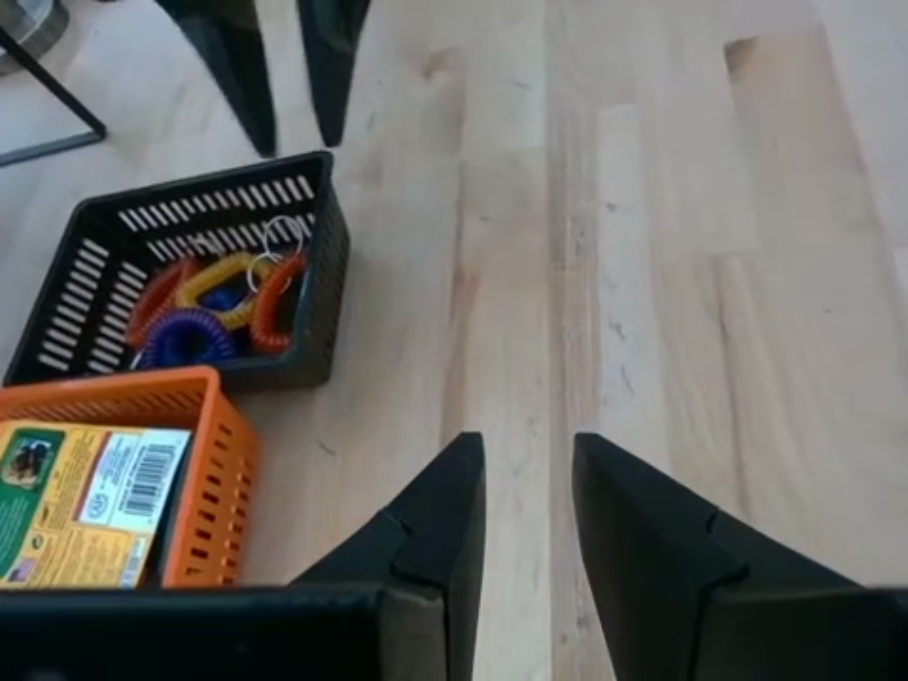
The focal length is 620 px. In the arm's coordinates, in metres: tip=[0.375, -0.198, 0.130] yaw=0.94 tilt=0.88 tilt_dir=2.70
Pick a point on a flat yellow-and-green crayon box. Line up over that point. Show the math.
Flat yellow-and-green crayon box: pixel (57, 496)
Going straight down, the gripper lands at: (580, 574)
Error right in the image ≈ -0.210 m
Error up in the image ≈ 0.032 m
Image right, in the arm's axes = (cos(yaw), sin(yaw)) = (cos(0.94), sin(0.94)) = (0.590, 0.808)
Image up, in the arm's axes = (-sin(yaw), cos(yaw)) = (-0.808, 0.590)
Move = error right × image right + error up × image up = -0.210 × (0.590, 0.808) + 0.032 × (-0.808, 0.590) = (-0.150, -0.151) m
Target = tip + move = (0.375, -0.198) + (-0.150, -0.151) = (0.225, -0.349) m
Distance to move = √((-0.150)² + (-0.151)²) = 0.213 m
Already lined up (within 0.02 m)? 0.213 ≥ 0.02, so no
